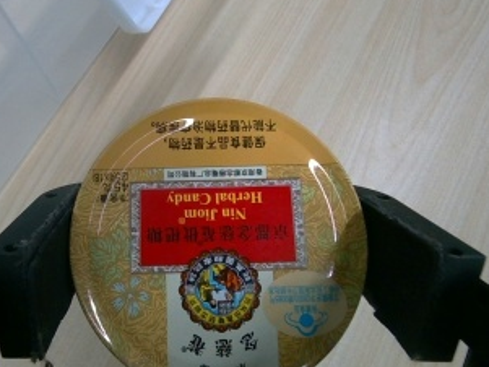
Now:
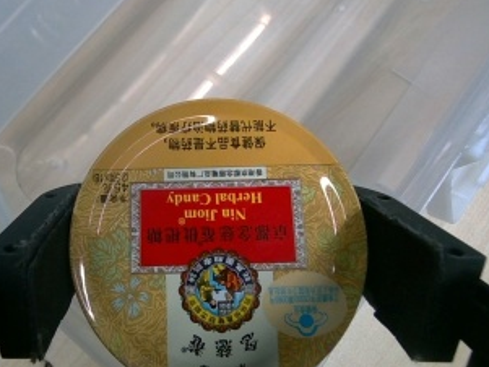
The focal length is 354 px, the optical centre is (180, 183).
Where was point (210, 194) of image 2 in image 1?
moved
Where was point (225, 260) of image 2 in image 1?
moved
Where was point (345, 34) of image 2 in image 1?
out of view
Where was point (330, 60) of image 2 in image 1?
out of view
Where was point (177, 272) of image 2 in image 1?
moved
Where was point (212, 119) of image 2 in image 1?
moved
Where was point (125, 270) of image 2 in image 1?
moved
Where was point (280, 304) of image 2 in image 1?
moved
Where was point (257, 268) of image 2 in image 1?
moved
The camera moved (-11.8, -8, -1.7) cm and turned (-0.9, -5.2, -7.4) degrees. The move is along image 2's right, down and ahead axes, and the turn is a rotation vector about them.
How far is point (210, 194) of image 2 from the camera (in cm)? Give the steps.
Same point in image 1: it moved, so can't triangulate
Depth ≈ 7.7 cm
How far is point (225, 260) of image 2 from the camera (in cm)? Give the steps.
Same point in image 1: it moved, so can't triangulate
Depth ≈ 7.5 cm
